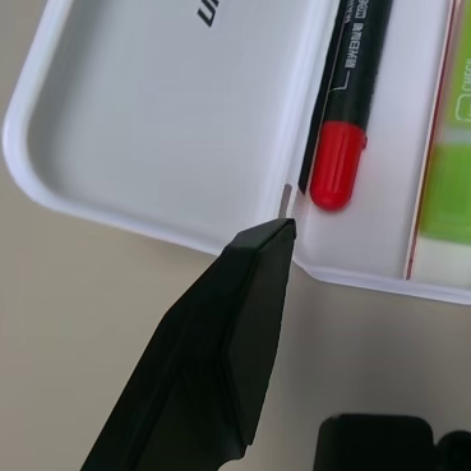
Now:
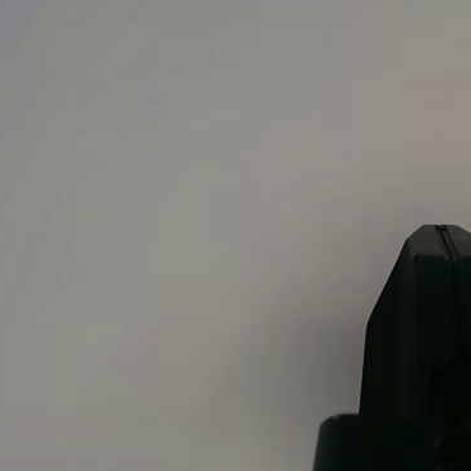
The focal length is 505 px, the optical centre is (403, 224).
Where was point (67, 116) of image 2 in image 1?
out of view
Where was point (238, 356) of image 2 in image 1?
[56, 294]
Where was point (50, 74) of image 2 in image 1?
out of view
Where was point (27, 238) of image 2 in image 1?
out of view
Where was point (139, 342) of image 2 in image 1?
out of view
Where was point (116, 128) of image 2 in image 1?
out of view
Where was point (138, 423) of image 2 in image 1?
out of view
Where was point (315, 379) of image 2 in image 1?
[128, 292]
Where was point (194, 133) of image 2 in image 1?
out of view
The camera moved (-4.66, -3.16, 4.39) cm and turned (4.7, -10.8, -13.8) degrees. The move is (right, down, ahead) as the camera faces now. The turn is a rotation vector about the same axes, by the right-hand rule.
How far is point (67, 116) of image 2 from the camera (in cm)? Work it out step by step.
Match in image 1: out of view, so can't triangulate
Depth ≈ 24.9 cm
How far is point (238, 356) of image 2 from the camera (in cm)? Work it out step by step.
Match in image 1: (56, 294)
Lens distortion: too large to triangulate
Depth ≈ 18.2 cm
